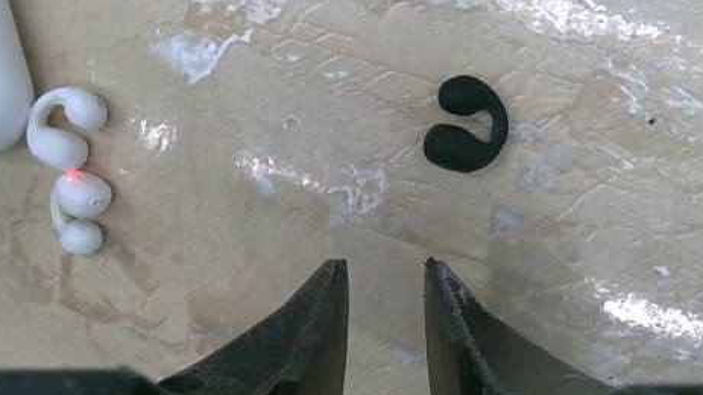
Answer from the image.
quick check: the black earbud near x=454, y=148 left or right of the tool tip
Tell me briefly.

right

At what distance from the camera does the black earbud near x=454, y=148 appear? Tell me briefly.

Somewhere near 170 millimeters.

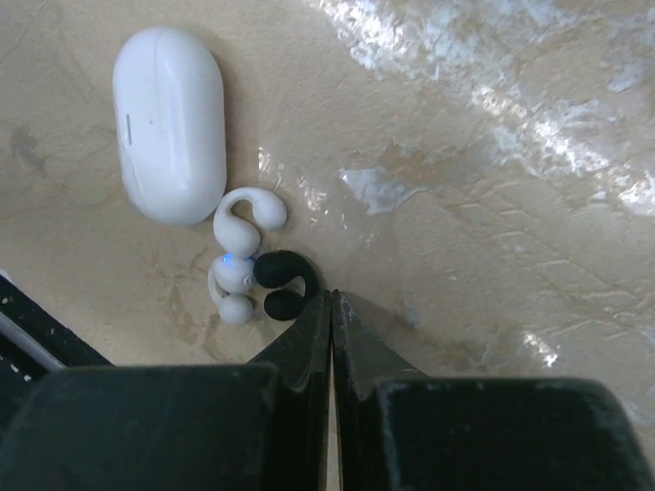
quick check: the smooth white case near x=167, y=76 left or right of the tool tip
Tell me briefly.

left

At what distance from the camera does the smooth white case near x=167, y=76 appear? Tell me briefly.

Somewhere near 128 millimeters.

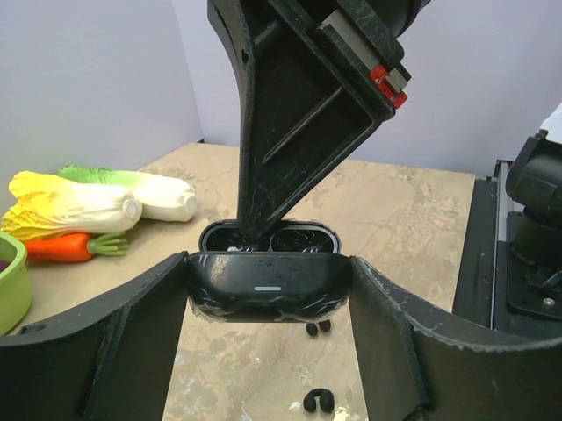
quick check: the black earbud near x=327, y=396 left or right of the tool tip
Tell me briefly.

right

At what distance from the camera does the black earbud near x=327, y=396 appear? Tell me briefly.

Somewhere near 295 millimeters.

